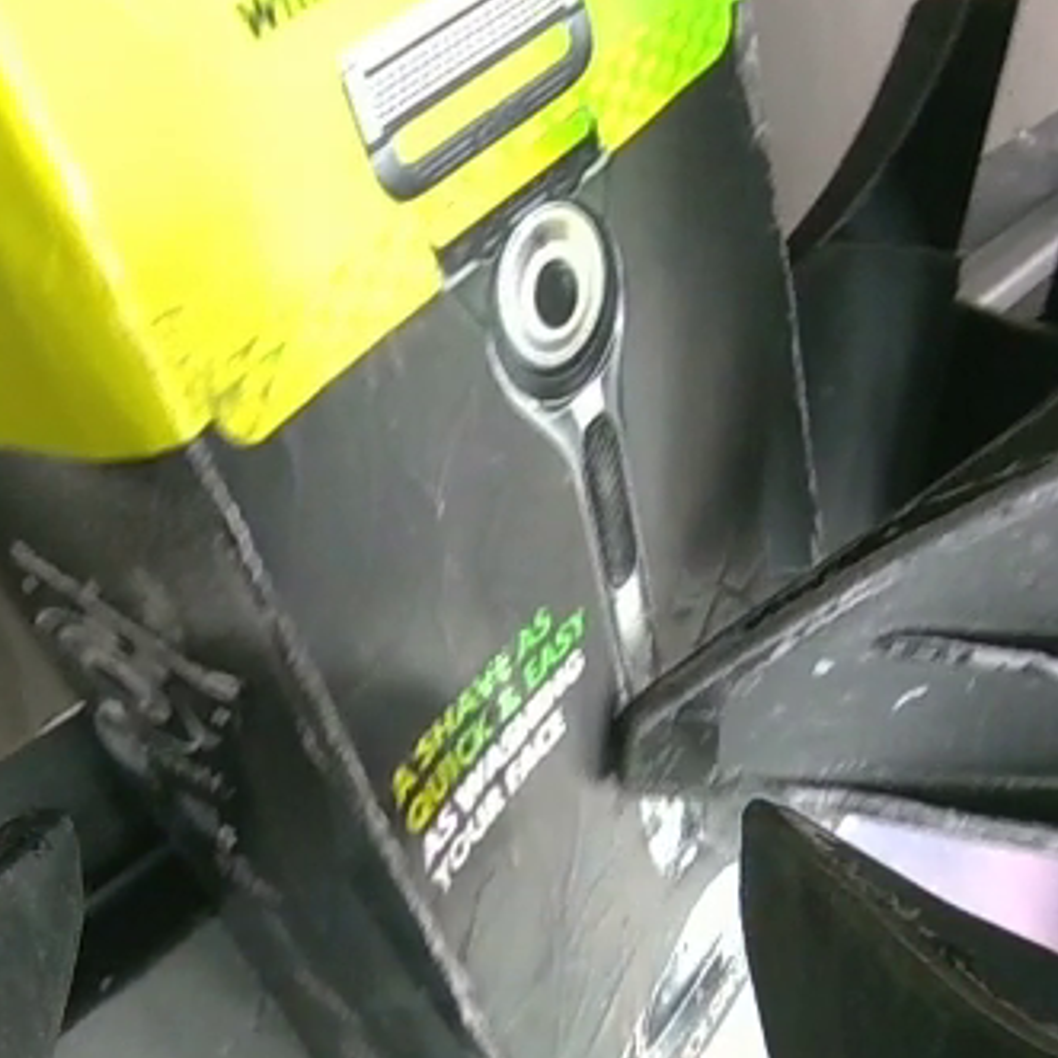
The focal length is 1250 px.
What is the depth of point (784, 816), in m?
0.14
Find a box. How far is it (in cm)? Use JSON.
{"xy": [305, 266], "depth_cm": 10.5}
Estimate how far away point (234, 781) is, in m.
0.14
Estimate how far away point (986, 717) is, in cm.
15.6
